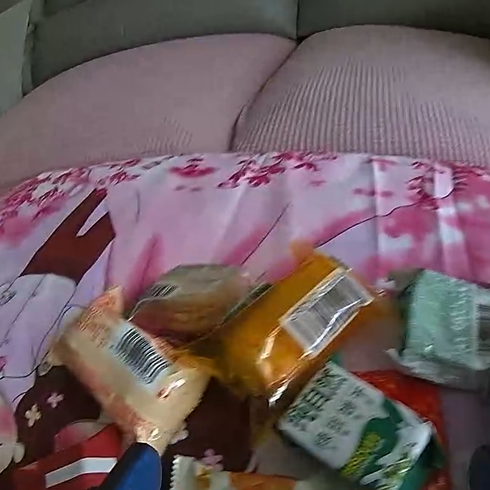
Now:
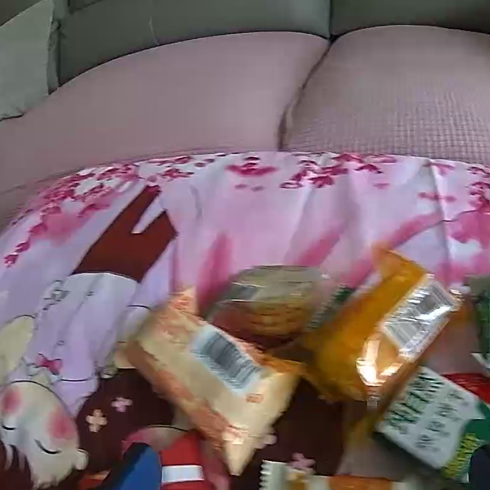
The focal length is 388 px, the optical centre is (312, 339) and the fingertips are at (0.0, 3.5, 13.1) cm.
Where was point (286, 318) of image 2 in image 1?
[199, 315]
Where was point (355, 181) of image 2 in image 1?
[290, 179]
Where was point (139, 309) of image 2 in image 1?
[74, 308]
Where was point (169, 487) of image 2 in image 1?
[84, 478]
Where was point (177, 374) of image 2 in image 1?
[97, 370]
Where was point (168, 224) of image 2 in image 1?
[109, 225]
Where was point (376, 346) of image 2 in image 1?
[273, 341]
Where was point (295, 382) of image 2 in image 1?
[205, 378]
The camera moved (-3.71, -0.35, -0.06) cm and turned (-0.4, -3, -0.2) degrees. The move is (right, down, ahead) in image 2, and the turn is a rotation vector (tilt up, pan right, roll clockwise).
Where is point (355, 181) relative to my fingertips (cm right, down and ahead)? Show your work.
Same point in image 1: (290, 179)
Lens distortion: too large to triangulate
Estimated depth ~ 30.2 cm
Right of the camera ~ 3.5 cm
Down from the camera ~ -13.1 cm
Offset = (right, down, depth) - fingertips = (3.5, -13.1, 30.2) - (0.0, 3.5, 13.1) = (3.5, -16.6, 17.1) cm
If I closed now, would that point be between the fingertips? no
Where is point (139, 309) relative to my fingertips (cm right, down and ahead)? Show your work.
Same point in image 1: (74, 308)
Lens distortion: too large to triangulate
Estimated depth ~ 24.5 cm
Right of the camera ~ -11.8 cm
Down from the camera ~ -2.0 cm
Offset = (right, down, depth) - fingertips = (-11.8, -2.0, 24.5) - (0.0, 3.5, 13.1) = (-11.8, -5.5, 11.4) cm
If I closed now, would that point be between the fingertips? no
